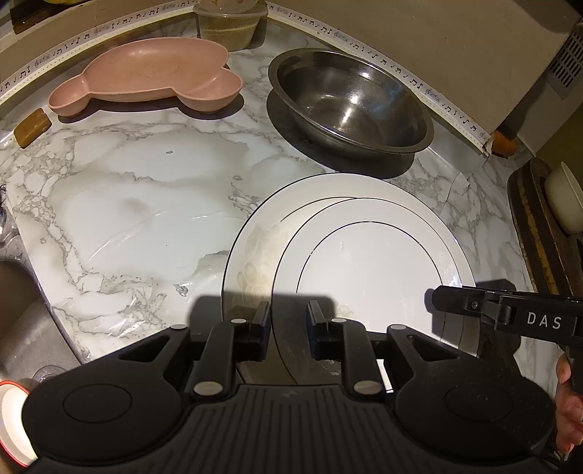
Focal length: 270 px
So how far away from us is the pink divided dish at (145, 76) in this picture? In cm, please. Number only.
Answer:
27.2
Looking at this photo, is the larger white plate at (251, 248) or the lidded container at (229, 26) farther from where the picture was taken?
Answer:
lidded container
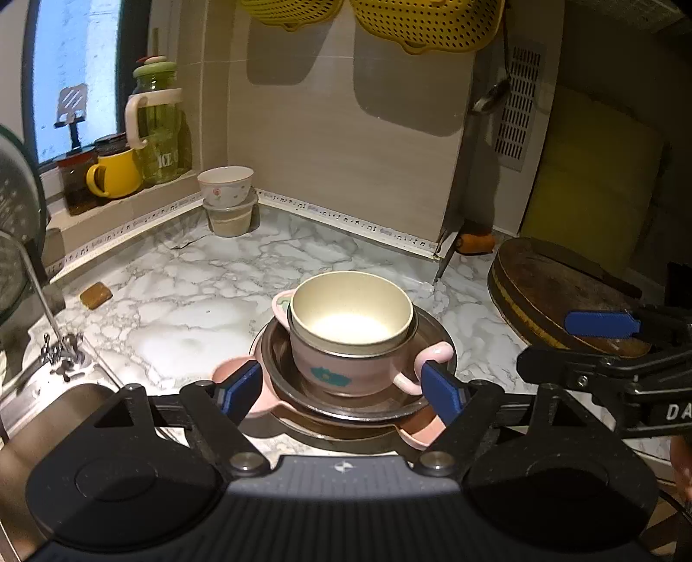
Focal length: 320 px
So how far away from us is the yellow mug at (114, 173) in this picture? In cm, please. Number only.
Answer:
43.4
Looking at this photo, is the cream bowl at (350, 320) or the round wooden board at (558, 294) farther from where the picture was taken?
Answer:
round wooden board
